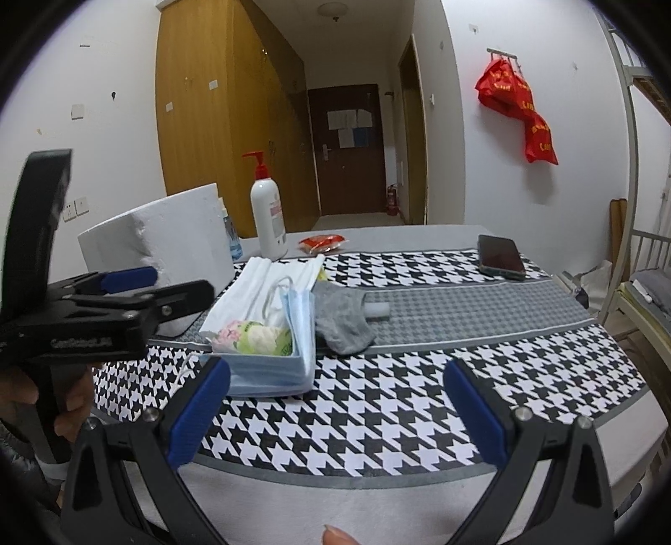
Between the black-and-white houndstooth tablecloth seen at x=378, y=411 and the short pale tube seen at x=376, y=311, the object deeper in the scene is the short pale tube.
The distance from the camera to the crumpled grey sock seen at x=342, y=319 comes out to 24 centimetres.
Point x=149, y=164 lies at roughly 117 centimetres from the camera.
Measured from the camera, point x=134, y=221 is 20 centimetres away.
